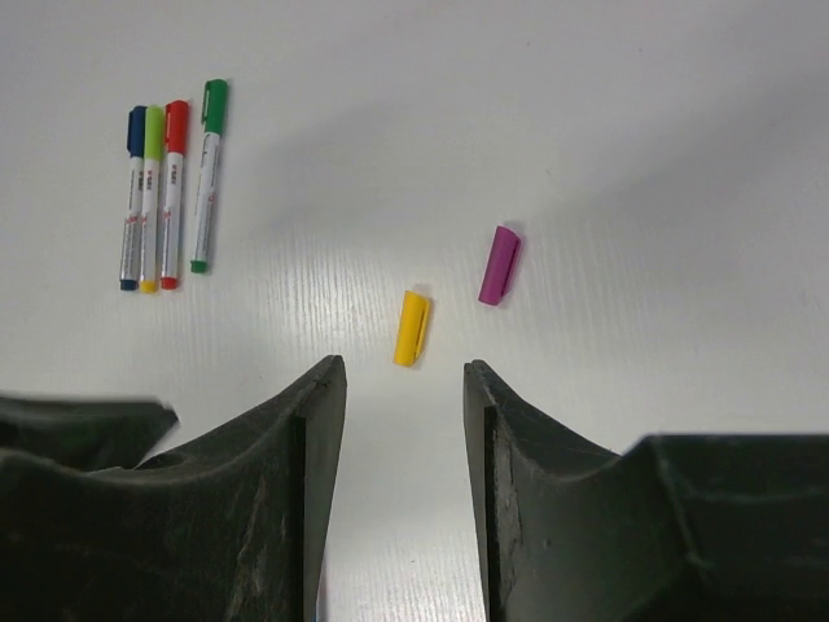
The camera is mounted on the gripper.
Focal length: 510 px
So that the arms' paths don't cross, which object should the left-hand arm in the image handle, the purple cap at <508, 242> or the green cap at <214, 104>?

the green cap

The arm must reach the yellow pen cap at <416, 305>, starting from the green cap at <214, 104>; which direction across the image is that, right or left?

right

